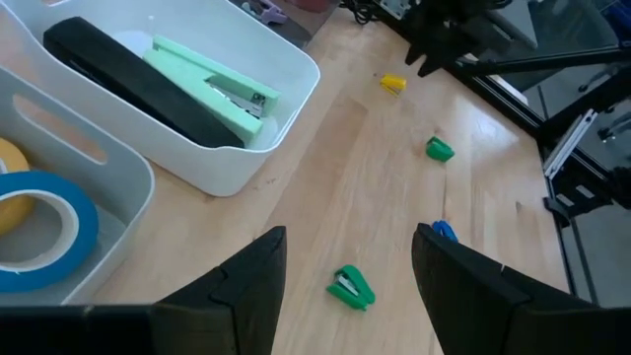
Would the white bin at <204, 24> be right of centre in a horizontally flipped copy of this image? yes
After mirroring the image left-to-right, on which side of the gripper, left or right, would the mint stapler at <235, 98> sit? right
